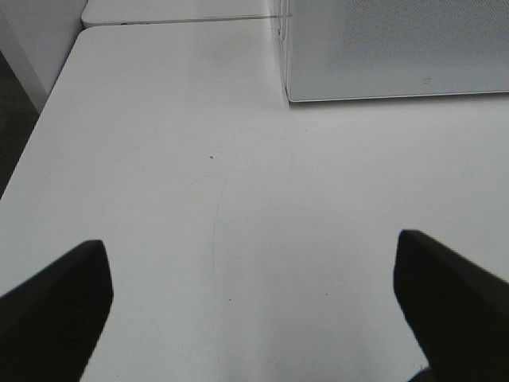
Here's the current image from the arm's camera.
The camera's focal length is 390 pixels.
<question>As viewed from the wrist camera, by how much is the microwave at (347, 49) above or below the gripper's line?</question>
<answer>A correction of 4.3 cm up.</answer>
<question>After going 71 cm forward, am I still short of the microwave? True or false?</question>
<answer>false</answer>
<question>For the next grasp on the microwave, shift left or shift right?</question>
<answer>I'm going with right.</answer>
